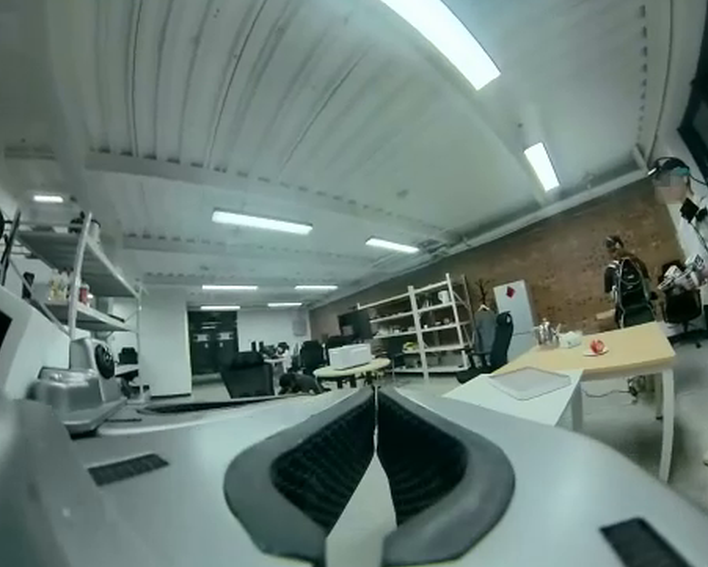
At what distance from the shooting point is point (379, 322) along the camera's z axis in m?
6.164

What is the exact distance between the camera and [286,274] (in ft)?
19.278

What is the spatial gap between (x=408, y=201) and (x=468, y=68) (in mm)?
2316

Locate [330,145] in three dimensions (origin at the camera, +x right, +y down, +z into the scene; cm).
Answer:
(-24.7, -132.0, 208.2)

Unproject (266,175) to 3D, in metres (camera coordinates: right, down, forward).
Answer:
(-0.966, -1.155, 2.376)

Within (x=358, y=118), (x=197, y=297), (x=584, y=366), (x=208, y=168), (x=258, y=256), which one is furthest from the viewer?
(x=197, y=297)

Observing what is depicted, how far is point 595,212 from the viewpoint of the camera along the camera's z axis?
259.7 centimetres

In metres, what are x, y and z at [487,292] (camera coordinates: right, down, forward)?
(2.606, 0.204, 4.226)

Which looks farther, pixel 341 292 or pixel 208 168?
pixel 341 292

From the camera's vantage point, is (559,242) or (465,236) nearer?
(559,242)

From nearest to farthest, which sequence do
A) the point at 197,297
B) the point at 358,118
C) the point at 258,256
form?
the point at 358,118 < the point at 258,256 < the point at 197,297

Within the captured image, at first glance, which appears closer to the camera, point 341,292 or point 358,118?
point 358,118

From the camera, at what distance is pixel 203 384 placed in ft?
21.012

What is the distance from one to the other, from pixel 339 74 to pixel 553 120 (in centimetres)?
221.5

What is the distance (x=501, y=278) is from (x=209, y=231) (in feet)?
16.753

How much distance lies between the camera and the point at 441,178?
2.773 m

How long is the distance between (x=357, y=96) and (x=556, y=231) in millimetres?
3831

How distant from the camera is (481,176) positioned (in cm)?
274.7

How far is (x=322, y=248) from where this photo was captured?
4.736 meters

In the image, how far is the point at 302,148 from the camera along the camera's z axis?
6.828 ft

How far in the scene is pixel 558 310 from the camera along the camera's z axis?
10.374 feet

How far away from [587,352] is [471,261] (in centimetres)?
373.3

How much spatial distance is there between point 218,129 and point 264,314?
547.9 cm
